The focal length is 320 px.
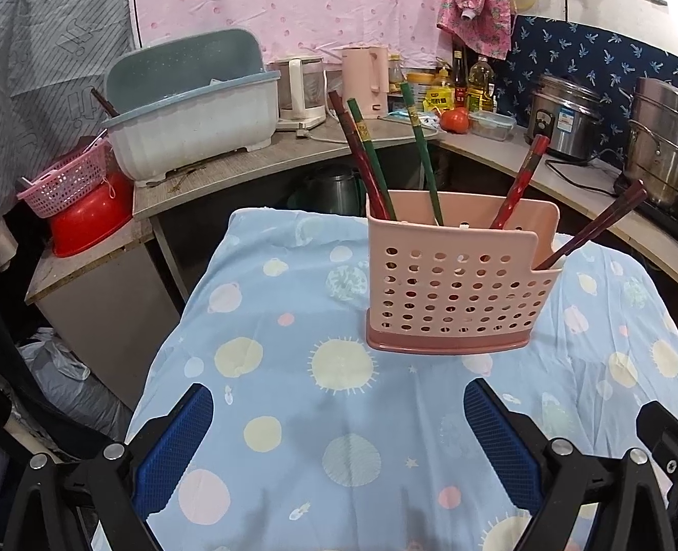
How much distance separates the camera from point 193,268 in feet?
2.740

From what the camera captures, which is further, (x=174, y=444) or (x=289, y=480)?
(x=289, y=480)

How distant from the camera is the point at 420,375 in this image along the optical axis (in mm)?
287

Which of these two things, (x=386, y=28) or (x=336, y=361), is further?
(x=386, y=28)

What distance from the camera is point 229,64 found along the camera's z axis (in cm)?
66.5

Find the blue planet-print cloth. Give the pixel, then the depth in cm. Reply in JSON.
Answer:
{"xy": [335, 471], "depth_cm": 21.9}

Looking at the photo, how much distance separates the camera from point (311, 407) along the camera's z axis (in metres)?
0.266

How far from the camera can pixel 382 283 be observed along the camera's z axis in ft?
0.881

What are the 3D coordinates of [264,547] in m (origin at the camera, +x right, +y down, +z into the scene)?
(-0.056, 0.201, 0.165)

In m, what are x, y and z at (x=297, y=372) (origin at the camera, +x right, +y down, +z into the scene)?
(-0.040, 0.094, 0.295)

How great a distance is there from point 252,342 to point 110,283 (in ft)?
1.560

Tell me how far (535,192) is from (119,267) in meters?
0.982

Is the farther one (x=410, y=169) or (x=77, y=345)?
(x=410, y=169)

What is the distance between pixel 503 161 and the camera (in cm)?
70.4

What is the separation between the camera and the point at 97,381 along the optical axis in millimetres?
651

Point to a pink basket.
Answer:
(66,179)

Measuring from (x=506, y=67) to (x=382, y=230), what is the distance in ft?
4.423

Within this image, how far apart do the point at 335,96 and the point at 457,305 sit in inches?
8.04

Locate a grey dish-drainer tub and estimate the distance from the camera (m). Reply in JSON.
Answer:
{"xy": [192, 107], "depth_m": 0.524}

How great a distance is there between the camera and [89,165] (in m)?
0.531

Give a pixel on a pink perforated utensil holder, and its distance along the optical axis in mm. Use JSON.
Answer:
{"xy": [458, 282], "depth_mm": 250}
